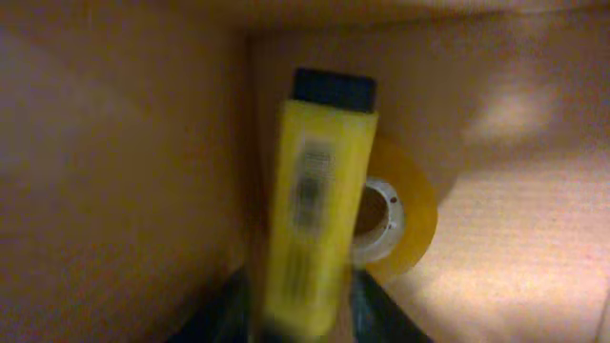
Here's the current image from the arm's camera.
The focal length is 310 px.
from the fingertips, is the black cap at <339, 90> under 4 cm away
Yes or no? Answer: No
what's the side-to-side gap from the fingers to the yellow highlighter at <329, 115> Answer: The lateral offset of the yellow highlighter at <329, 115> from the gripper fingertips is 0.7 cm right.
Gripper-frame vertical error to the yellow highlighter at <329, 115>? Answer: In gripper coordinates, the vertical delta from the gripper's pointing axis to the yellow highlighter at <329, 115> is 5.2 cm up.
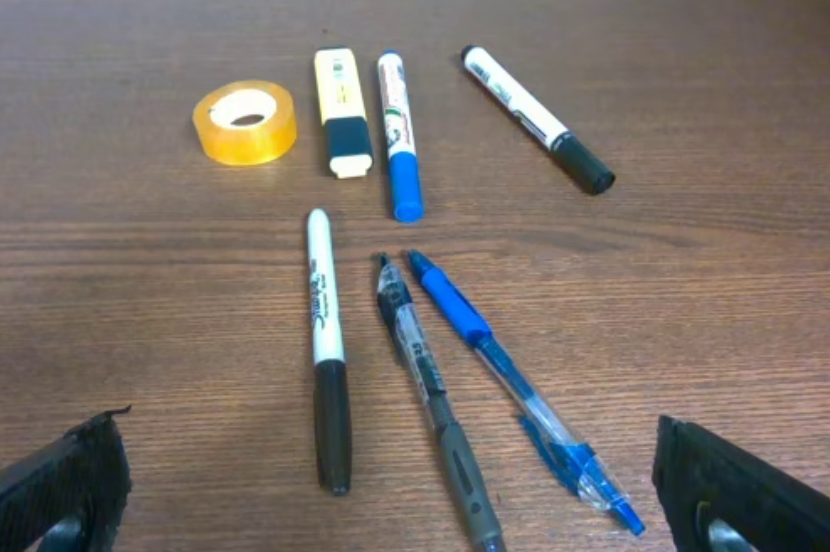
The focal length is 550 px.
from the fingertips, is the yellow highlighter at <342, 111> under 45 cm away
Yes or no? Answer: Yes
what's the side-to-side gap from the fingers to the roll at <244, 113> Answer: The lateral offset of the roll at <244, 113> from the gripper fingertips is 8.7 cm left.
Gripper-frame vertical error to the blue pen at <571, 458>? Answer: In gripper coordinates, the vertical delta from the gripper's pointing axis to the blue pen at <571, 458> is 8.1 cm down.
